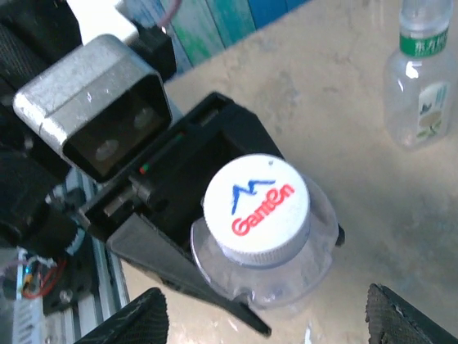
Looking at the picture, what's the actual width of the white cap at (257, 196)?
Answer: around 30 millimeters
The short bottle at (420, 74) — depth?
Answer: around 296 millimeters
